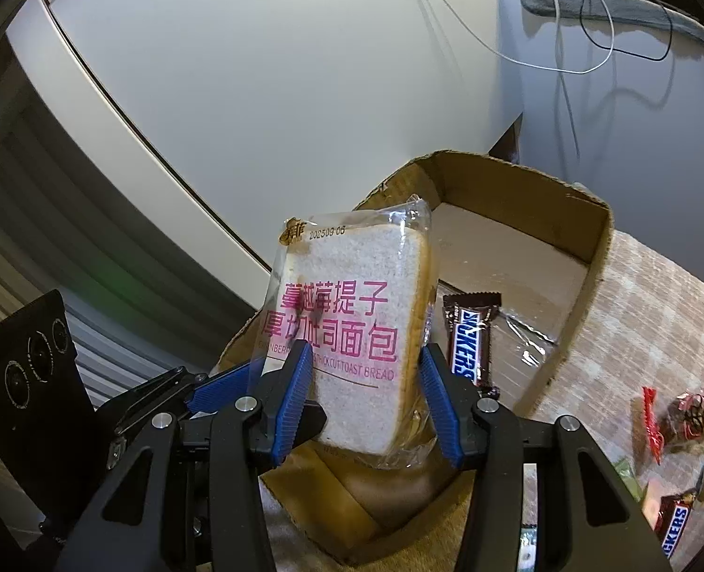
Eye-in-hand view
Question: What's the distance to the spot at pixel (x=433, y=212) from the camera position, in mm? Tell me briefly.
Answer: Along the camera's viewing axis, the spot at pixel (x=433, y=212) is 258 millimeters out.

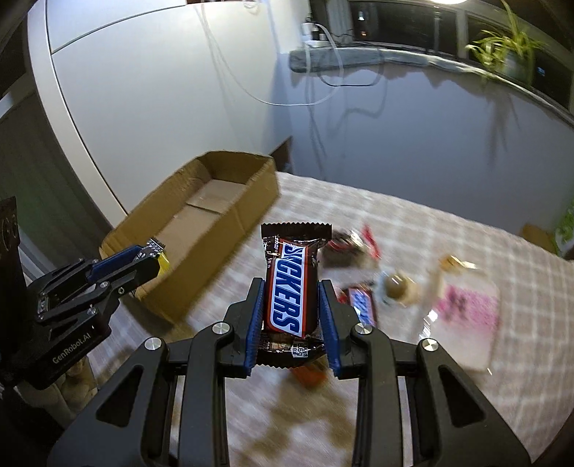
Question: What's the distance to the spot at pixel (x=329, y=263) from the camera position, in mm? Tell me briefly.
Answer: Along the camera's viewing axis, the spot at pixel (x=329, y=263) is 256 millimeters out.

